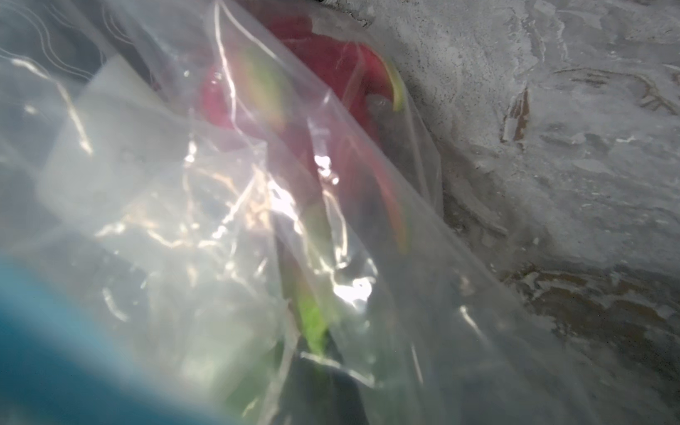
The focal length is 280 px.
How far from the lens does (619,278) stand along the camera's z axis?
13.8 cm

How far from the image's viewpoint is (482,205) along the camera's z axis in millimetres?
167

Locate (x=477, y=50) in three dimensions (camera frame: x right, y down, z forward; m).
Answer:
(0.114, -0.127, 0.233)

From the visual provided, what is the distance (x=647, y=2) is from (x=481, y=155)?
0.602 ft

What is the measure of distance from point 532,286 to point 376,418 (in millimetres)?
95

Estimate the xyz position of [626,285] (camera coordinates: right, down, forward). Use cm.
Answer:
(12.7, 3.0, 13.6)

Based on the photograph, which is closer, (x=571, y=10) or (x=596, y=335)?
(x=596, y=335)

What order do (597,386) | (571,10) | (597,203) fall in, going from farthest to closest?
1. (571,10)
2. (597,203)
3. (597,386)

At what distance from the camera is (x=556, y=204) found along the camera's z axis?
159 millimetres

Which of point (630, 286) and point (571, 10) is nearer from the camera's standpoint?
point (630, 286)

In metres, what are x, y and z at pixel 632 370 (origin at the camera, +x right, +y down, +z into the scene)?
(0.114, 0.057, 0.122)

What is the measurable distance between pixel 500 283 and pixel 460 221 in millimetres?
35

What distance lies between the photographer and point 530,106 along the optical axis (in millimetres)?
194

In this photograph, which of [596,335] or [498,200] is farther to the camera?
[498,200]

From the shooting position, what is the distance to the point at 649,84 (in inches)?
7.20

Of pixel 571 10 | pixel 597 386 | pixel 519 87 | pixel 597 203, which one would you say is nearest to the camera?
pixel 597 386

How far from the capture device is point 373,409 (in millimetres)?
141

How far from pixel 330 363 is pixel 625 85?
240 millimetres

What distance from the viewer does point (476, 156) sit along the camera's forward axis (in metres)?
0.18

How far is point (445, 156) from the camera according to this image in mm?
188

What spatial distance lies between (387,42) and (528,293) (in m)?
0.23

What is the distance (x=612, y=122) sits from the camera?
0.18m
